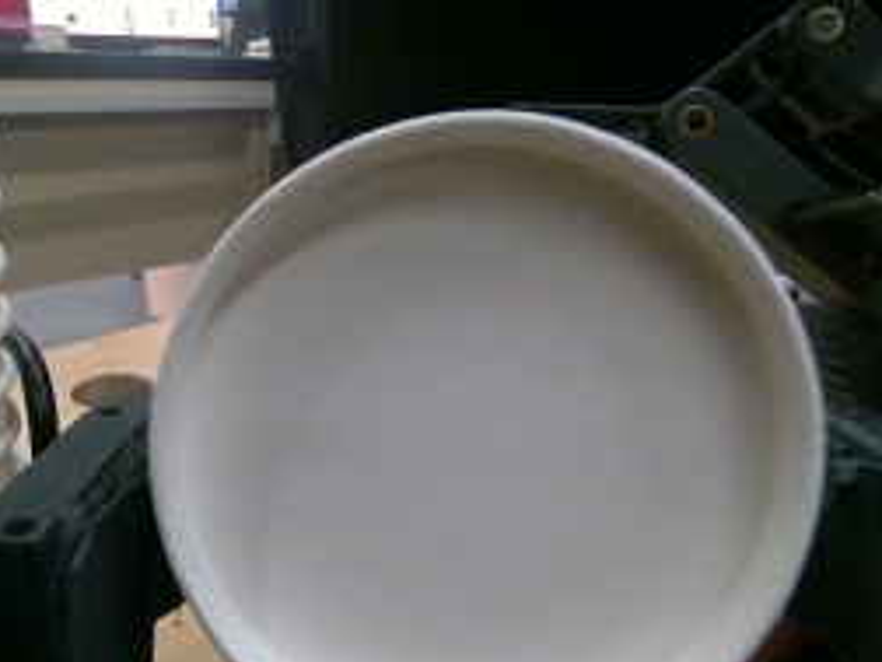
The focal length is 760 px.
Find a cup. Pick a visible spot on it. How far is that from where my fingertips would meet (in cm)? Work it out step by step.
Where the fingertips would meet: at (464, 463), depth ≈ 11.2 cm
Cup: at (484, 446), depth ≈ 8.3 cm
Forward = object depth - fingertip depth = 8.3 - 11.2 = -2.9 cm
Right of the fingertips ≈ -0.1 cm
Down from the fingertips ≈ -0.4 cm
Distance = sqrt(forward^2 + right^2 + down^2) = sqrt((-2.9)^2 + (-0.1)^2 + (-0.4)^2) = 2.9 cm
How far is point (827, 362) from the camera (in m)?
0.128
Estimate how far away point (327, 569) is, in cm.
8.3
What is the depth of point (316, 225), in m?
0.082
